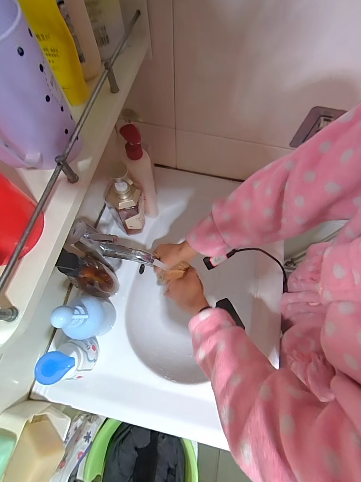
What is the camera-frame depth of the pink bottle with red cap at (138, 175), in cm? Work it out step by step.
Edge pixels: (122, 125), (156, 216)
True size across the view ≈ 22.0 cm
Size in the image = √((156 − 122)² + (216 − 125)²) = 97 px
Focal length ≈ 210 px
Depth = focal length × true size ÷ size in the image = 210 × 22.0 ÷ 97 = 47.6 cm
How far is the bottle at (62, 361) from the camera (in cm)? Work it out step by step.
Edge pixels: (34, 369), (99, 351)
True size across the view ≈ 12.3 cm
Size in the image = √((99 − 34)² + (369 − 351)²) = 67 px
Depth = focal length × true size ÷ size in the image = 210 × 12.3 ÷ 67 = 38.6 cm
